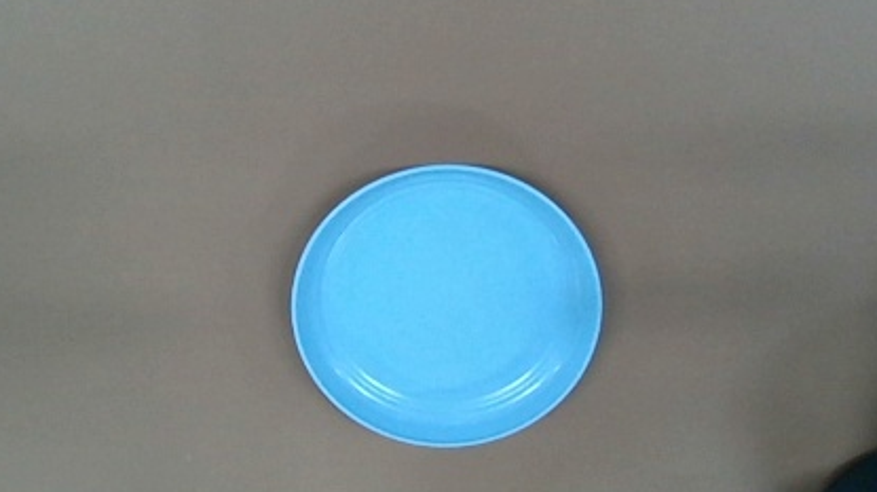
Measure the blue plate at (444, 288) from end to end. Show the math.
Physical size ≈ 19.9 cm
Endpoints: (292, 306), (601, 306)
Size in pixels = 601 - 292 = 309 px
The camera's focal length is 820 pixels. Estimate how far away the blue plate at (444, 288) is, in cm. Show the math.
Depth = focal length * physical size / size in pixels = 820 * 19.9 / 309 = 52.8 cm
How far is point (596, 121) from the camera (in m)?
0.498
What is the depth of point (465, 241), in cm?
52.2
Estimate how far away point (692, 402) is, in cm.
56.7
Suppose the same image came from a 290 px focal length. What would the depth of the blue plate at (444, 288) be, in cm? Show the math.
Depth = focal length * physical size / size in pixels = 290 * 19.9 / 309 = 18.7 cm
